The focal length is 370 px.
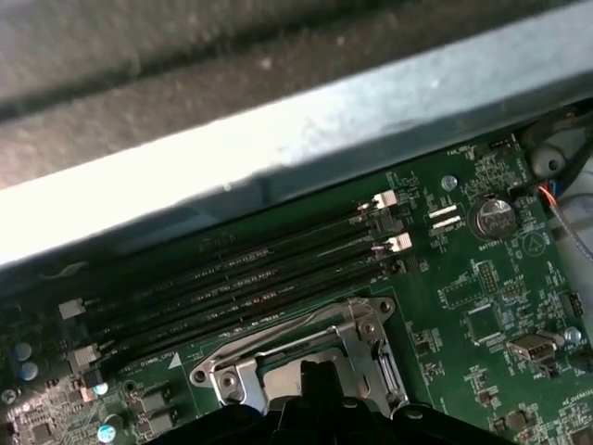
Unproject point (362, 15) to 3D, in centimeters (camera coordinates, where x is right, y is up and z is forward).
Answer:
(0.5, 1.7, 2.9)

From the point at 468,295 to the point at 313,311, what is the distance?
0.259ft

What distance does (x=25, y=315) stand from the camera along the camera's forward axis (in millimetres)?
167

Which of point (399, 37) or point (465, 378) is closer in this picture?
point (399, 37)

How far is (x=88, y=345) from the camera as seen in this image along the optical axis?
150 millimetres

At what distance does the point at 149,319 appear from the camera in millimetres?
168

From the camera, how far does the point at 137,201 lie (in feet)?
0.090

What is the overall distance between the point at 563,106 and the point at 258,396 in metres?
0.205

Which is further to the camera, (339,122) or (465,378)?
(465,378)

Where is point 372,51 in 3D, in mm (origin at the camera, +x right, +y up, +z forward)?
(6, 14, 29)

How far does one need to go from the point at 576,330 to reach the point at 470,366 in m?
0.058

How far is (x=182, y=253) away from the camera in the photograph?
0.172 m

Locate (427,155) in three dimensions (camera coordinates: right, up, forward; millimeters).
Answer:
(66, 36, 185)

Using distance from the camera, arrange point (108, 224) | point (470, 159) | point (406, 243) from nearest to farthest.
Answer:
point (108, 224) → point (406, 243) → point (470, 159)

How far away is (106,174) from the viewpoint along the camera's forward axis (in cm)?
2.7

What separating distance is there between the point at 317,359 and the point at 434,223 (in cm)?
8.7

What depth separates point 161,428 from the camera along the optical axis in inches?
6.41

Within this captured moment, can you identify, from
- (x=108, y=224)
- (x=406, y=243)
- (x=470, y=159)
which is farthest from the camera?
(x=470, y=159)

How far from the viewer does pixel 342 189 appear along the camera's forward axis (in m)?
0.179

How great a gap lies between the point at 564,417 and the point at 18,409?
264 mm

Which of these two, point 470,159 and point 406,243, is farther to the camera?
point 470,159

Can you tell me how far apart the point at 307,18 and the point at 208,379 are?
17.1 cm

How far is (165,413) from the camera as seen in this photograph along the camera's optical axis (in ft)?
0.536
